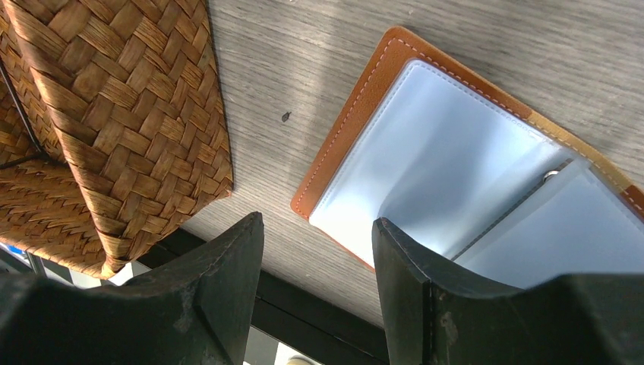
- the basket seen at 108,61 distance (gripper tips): 10 centimeters
